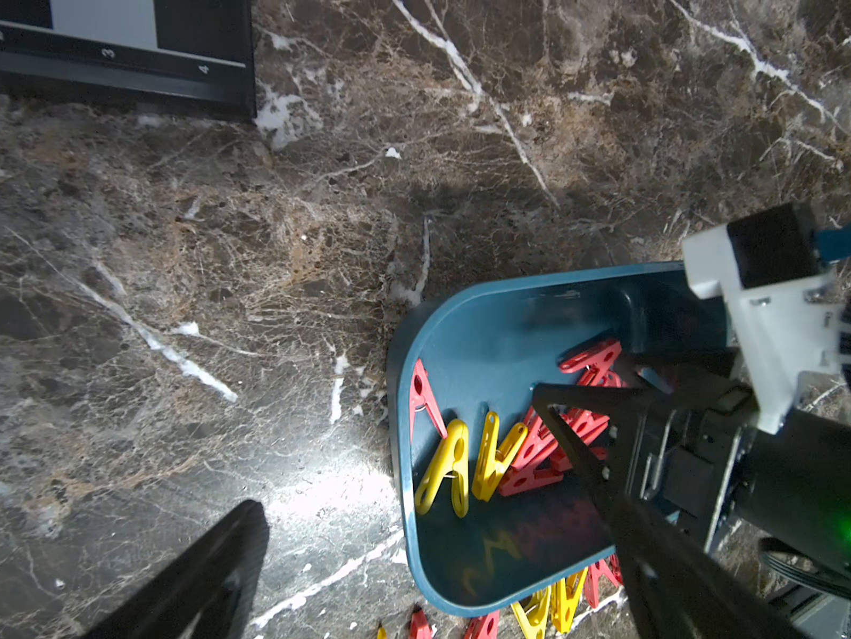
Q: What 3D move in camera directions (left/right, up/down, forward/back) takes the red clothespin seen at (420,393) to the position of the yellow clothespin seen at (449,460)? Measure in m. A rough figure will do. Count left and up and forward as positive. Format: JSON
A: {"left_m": -0.02, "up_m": -0.04, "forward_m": 0.01}
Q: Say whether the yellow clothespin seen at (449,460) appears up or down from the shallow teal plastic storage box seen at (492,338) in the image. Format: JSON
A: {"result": "down"}
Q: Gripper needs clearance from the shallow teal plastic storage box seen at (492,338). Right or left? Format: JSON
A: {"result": "left"}
